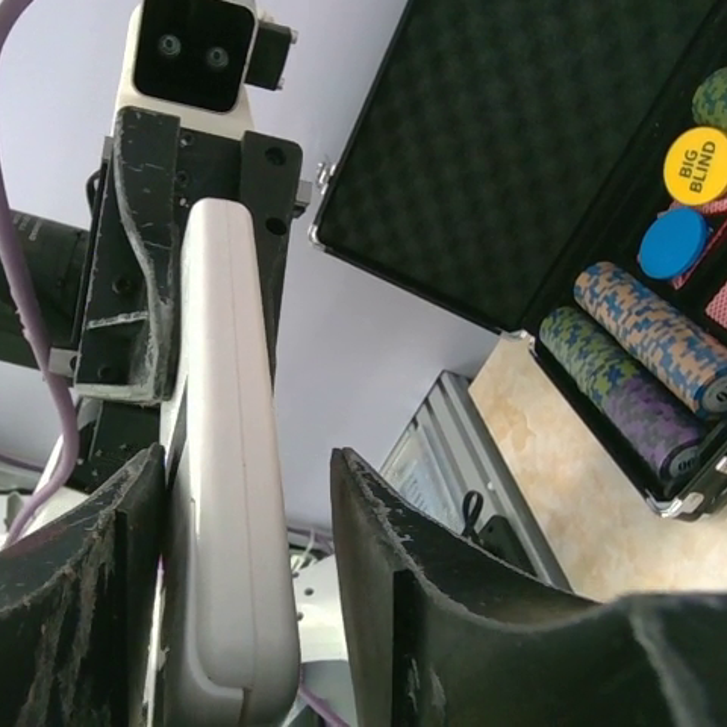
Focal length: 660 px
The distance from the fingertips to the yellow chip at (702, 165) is 436 mm.
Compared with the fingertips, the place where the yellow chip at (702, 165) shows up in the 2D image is higher.
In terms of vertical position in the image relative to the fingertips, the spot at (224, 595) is further down.
